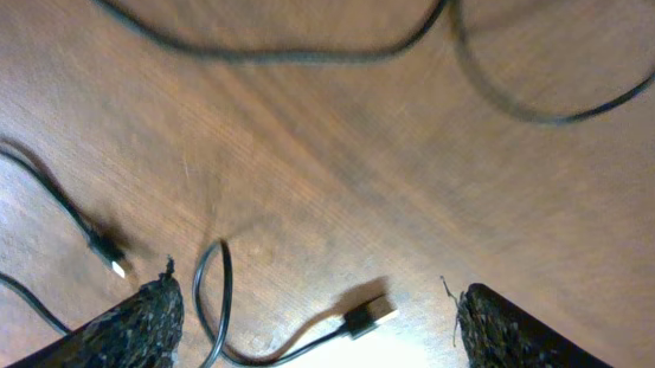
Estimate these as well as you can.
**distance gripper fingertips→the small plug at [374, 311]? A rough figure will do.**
0.14 meters

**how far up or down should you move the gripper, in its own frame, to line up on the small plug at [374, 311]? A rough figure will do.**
down by 0.10 meters

